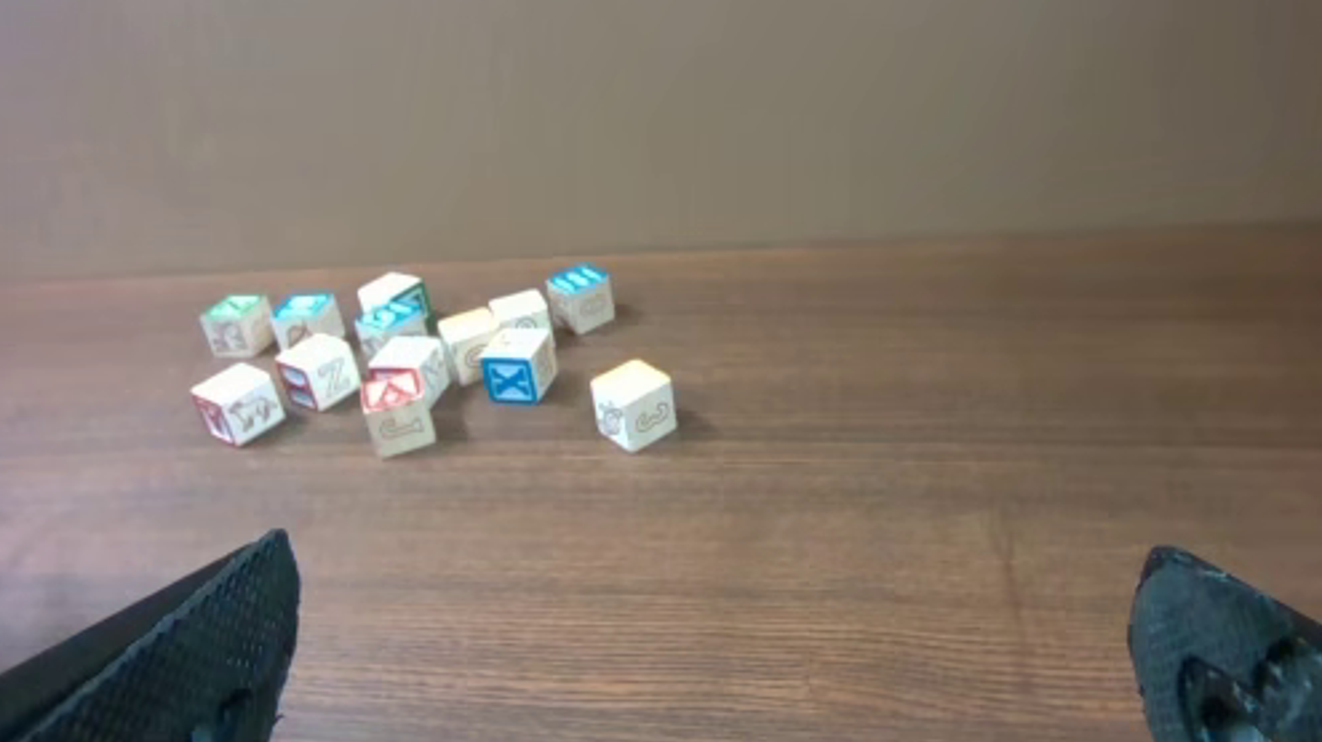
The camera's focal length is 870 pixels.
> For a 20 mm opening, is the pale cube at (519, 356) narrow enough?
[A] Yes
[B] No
B
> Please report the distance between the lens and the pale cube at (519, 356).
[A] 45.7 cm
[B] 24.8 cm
A
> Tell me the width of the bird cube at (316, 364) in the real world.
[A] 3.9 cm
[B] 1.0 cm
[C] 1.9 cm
A
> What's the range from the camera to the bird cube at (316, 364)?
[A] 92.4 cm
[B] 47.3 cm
B
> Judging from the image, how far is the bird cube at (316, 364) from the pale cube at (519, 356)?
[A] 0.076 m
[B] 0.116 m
B
